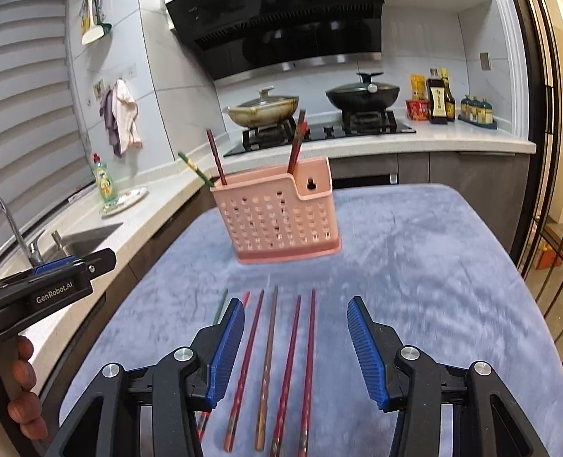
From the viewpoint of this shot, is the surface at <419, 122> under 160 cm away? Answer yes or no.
yes
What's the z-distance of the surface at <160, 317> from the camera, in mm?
371 mm from the camera.
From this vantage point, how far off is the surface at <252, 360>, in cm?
Somewhere near 27.2 cm.
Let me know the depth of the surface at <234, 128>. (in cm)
140.9 cm, roughly.
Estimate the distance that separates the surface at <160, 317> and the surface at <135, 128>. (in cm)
roughly 83.9 cm
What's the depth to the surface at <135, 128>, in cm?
It's roughly 86.3 cm from the lens.
